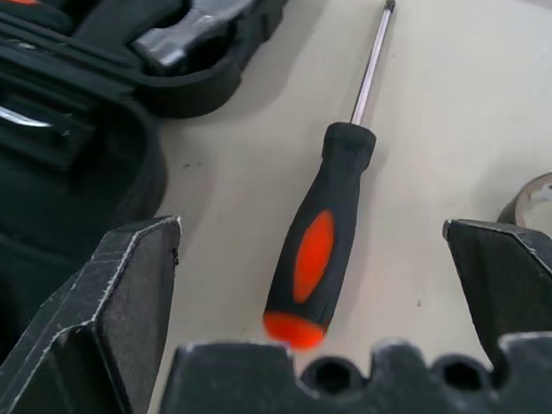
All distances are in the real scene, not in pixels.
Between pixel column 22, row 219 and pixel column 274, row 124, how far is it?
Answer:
approximately 11.2 centimetres
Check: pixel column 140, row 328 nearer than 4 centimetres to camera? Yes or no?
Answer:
no
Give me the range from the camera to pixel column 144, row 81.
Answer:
approximately 17.7 centimetres
